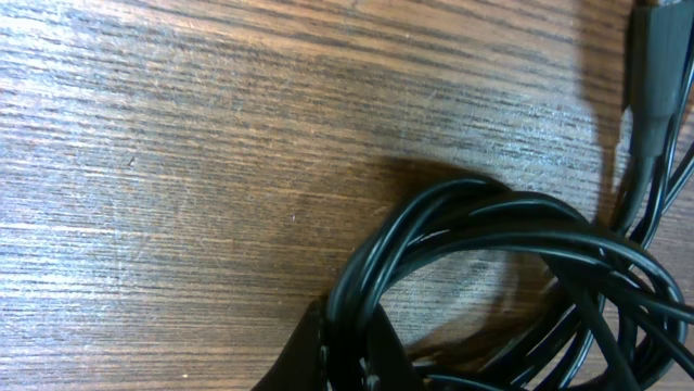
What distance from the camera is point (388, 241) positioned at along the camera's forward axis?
0.280 feet

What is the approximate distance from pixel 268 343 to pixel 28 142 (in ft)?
0.24

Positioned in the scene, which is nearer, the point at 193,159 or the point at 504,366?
the point at 193,159

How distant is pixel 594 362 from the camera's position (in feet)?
0.43

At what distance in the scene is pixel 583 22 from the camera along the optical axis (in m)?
0.08

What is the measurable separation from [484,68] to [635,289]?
7.6 centimetres

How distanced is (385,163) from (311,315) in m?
0.04

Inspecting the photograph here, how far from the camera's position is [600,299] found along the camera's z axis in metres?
0.11

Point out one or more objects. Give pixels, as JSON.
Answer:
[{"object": "cables", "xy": [510, 232]}]

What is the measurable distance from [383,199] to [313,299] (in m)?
0.03

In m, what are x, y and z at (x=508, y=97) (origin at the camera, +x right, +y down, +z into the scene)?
(0.040, -0.025, 0.087)

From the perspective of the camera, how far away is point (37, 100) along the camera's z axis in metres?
0.07

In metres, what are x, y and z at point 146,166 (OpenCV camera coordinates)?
(-0.045, -0.007, 0.078)

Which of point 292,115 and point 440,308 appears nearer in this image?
point 292,115

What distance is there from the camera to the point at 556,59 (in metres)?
0.09

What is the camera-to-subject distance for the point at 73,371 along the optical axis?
0.301 ft

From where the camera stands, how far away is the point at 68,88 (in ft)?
0.23
